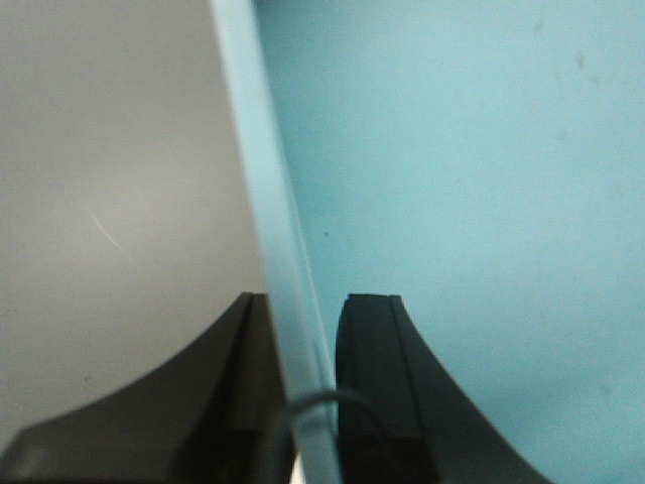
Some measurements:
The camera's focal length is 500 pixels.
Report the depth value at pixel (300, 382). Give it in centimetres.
8.2
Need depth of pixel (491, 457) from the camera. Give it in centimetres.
6.3
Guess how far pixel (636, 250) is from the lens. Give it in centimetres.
19.9
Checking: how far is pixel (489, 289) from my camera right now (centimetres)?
20.1
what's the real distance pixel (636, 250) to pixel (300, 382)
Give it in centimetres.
17.6
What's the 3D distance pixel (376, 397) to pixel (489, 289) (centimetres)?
14.0
